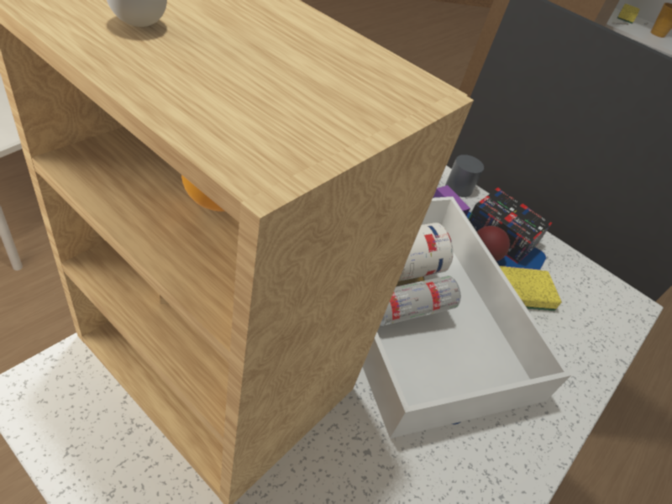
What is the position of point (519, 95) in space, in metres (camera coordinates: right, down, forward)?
(0.425, -0.363, 1.209)

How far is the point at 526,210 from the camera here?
100.6cm

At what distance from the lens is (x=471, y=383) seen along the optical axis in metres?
0.777

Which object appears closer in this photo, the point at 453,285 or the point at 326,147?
the point at 326,147

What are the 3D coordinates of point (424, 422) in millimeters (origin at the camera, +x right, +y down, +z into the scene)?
(118, 227, 692)

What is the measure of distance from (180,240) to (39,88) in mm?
182

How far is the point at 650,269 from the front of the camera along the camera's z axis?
1.182 m

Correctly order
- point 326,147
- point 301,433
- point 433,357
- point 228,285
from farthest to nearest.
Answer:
point 433,357 > point 301,433 > point 228,285 > point 326,147

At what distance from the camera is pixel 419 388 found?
75.4cm

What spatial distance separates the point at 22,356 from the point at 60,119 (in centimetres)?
129.6

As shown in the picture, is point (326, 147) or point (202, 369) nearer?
point (326, 147)

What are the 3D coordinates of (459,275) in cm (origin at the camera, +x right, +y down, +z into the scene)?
(22.1, 4.1, 93.1)

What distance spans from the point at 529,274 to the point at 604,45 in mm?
505

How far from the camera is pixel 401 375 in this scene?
30.09 inches

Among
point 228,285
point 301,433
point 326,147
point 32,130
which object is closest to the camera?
point 326,147

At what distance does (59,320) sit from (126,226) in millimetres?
1374

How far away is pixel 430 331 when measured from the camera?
83.0 cm

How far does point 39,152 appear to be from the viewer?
493 mm

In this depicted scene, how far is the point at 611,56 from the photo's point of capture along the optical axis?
3.432ft

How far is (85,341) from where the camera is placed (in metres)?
0.700

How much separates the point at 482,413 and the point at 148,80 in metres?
0.615

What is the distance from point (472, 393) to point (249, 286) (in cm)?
46.0
